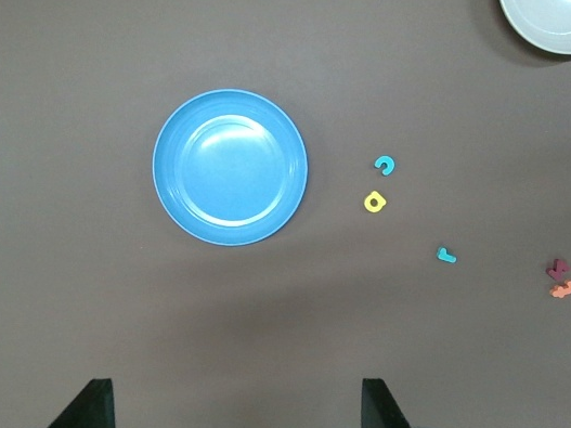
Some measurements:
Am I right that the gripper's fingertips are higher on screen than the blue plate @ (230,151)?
no
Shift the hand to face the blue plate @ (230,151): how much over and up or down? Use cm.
3.7 cm to the left and 13.0 cm up
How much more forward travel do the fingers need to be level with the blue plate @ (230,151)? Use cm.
39.8 cm
